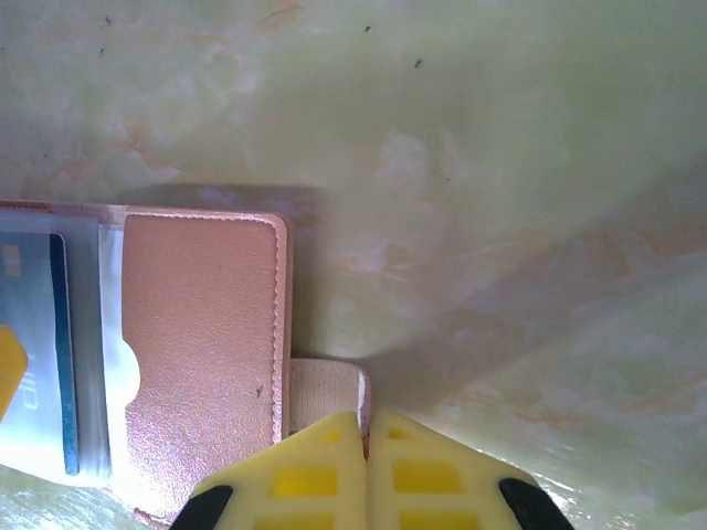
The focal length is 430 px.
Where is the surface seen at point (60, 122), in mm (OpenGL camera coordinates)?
(-106, 51, -152)

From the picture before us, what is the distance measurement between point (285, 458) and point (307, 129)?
0.278 ft

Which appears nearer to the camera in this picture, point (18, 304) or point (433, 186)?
point (433, 186)

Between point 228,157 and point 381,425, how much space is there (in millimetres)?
90

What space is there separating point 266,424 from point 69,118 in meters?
0.127

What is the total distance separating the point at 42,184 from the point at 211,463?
11.9 cm

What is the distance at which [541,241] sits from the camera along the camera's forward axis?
0.332 feet

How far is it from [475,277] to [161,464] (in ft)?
0.358

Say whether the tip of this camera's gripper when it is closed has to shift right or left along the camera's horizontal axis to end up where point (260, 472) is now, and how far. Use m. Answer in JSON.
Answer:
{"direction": "left", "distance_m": 0.017}

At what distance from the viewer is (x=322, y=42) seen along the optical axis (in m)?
0.116

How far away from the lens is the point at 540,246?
0.333 feet

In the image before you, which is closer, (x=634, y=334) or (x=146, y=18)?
(x=634, y=334)

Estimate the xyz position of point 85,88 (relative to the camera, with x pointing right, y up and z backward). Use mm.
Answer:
(-93, 61, -146)

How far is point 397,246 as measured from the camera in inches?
4.47

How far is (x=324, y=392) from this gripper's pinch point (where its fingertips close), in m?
0.031

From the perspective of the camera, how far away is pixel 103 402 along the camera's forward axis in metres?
0.140

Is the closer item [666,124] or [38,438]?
[666,124]

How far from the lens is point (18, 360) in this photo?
11.8 centimetres

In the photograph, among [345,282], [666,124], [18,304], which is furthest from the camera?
[18,304]

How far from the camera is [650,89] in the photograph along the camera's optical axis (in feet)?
0.299

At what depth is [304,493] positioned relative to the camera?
7.2cm

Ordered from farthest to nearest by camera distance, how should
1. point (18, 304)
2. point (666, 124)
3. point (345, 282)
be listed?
point (18, 304)
point (345, 282)
point (666, 124)

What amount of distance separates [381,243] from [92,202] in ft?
0.350

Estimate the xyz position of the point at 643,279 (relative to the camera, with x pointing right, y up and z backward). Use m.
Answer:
(0.064, -0.003, -0.095)

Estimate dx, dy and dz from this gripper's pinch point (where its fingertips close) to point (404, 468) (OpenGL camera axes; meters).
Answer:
(0.006, 0.003, 0.022)

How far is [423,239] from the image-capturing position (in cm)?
11.1

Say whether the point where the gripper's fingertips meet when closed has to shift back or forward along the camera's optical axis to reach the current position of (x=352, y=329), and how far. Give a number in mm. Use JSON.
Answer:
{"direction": "forward", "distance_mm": 27}
